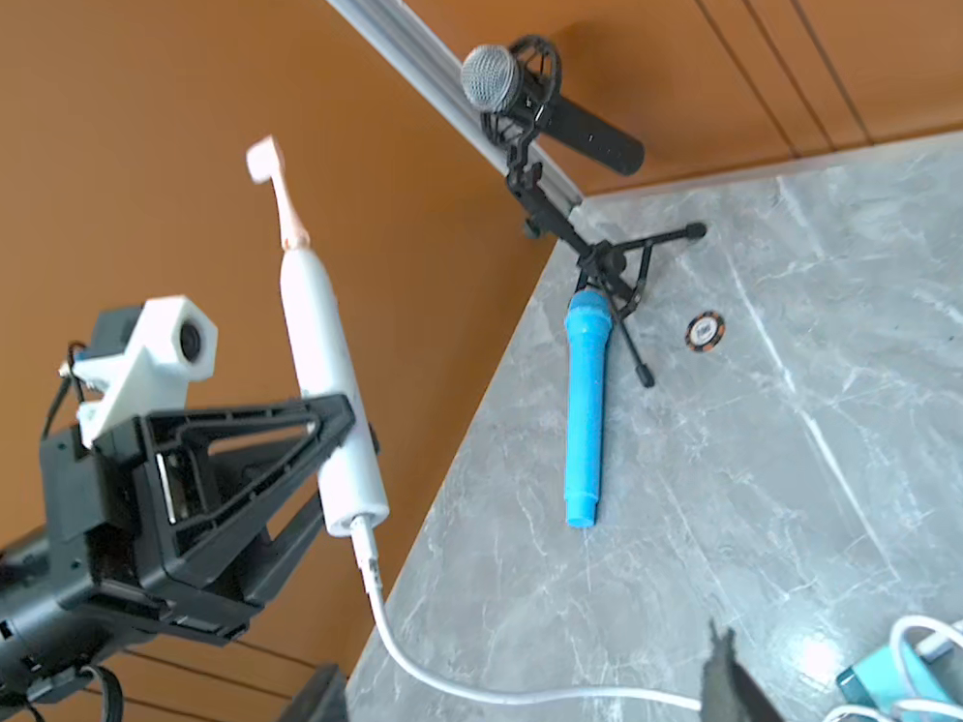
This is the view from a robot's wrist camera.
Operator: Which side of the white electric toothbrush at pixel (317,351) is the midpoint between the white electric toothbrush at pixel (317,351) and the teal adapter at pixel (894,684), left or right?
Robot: Right
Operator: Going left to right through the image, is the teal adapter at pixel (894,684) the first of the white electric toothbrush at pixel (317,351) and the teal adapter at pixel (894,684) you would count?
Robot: No
